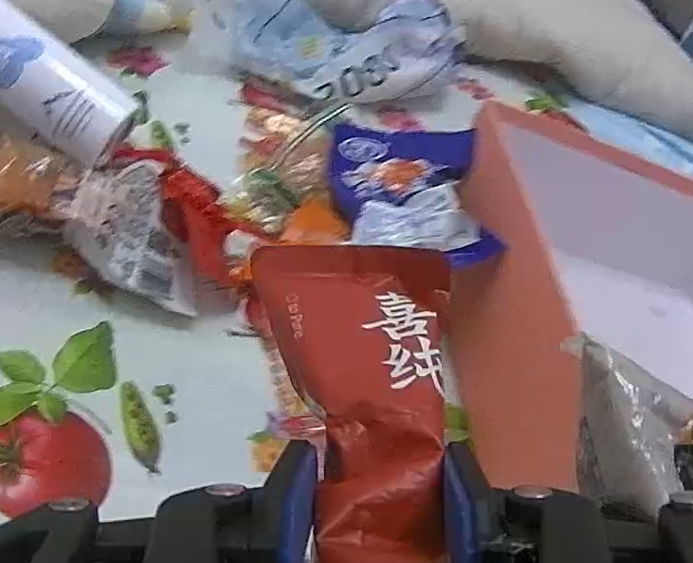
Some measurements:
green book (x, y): Not in view.
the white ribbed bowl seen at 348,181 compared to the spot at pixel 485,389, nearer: Not in frame.
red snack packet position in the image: 373,382
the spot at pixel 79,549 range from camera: 3in.
